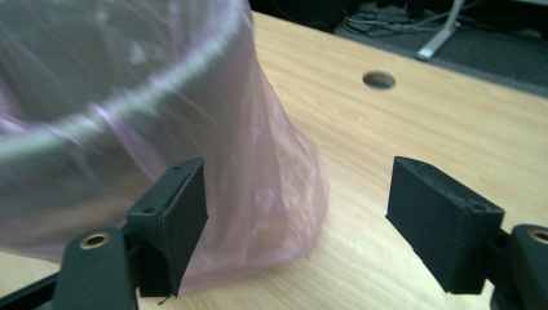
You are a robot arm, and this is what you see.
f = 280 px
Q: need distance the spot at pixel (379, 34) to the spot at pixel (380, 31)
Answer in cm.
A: About 3.9 centimetres.
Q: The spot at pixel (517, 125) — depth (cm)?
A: About 35.6 centimetres.
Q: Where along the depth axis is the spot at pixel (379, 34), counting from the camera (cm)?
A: About 180.5 centimetres.
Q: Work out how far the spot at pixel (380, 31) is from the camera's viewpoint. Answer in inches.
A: About 72.0 inches.
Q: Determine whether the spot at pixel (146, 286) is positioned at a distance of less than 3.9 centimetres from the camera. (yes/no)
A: No.
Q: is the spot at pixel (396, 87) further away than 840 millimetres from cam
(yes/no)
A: No.
